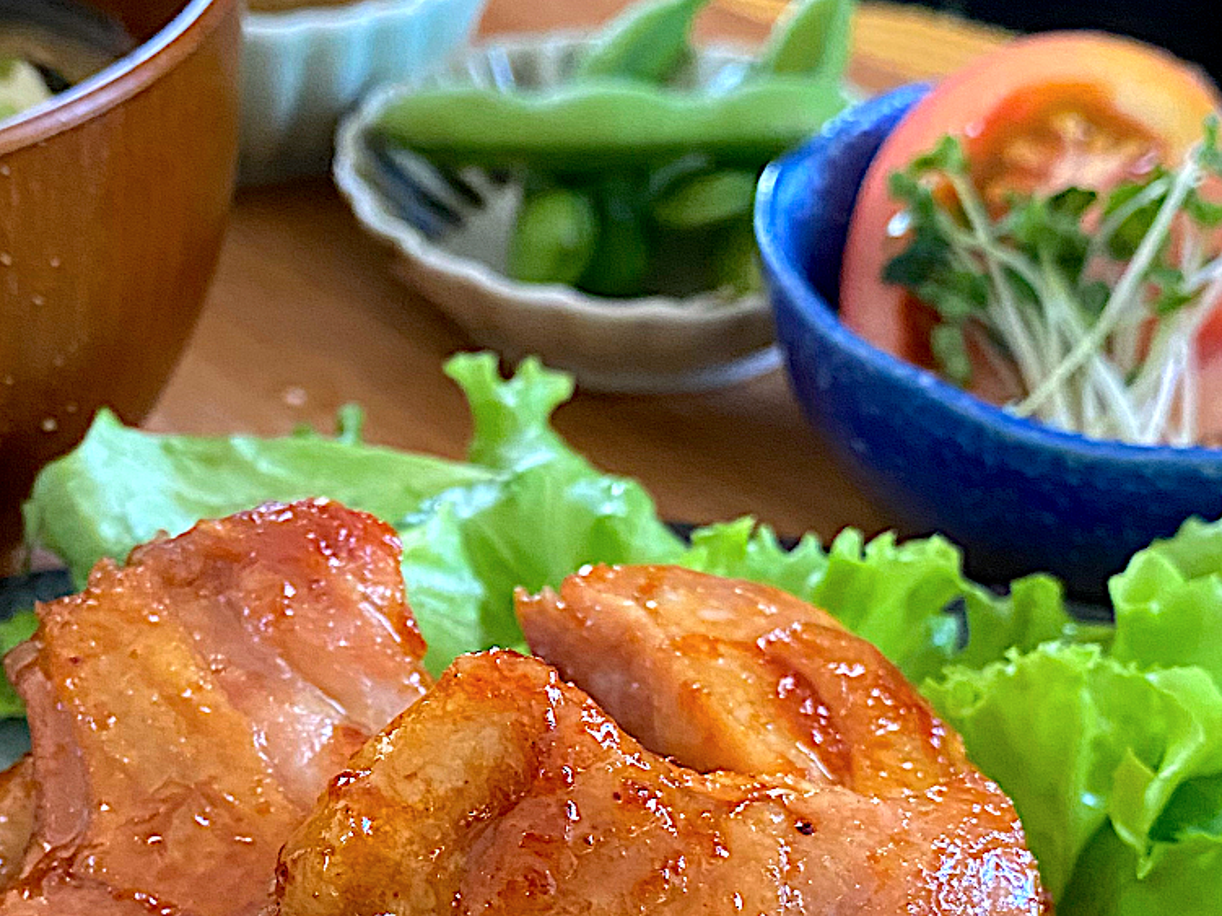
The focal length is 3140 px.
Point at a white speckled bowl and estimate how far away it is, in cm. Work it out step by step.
Location: (484, 238)
Endpoints: (349, 119), (739, 379)
Size in the image = sqrt((739 - 349)^2 + (379 - 119)^2) = 469 px
Real size ≈ 6.3 cm
Depth = focal length * real size / size in the image = 3140 * 6.3 / 469 = 42.2 cm
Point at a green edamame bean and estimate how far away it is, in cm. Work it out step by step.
Location: (609, 121)
Endpoints: (381, 132), (843, 104)
Size in the image = sqrt((843 - 381)^2 + (132 - 104)^2) = 463 px
Real size ≈ 6.3 cm
Depth = focal length * real size / size in the image = 3140 * 6.3 / 463 = 42.7 cm
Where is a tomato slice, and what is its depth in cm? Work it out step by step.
Location: (1022, 148)
Endpoints: (840, 279), (1165, 54)
Size in the image = sqrt((1165 - 840)^2 + (279 - 54)^2) = 395 px
Real size ≈ 5.2 cm
Depth = focal length * real size / size in the image = 3140 * 5.2 / 395 = 41.3 cm
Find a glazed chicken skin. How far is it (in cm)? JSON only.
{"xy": [674, 903], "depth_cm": 25.8}
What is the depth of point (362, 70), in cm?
45.0
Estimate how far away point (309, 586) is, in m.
0.29
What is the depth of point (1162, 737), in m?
0.30
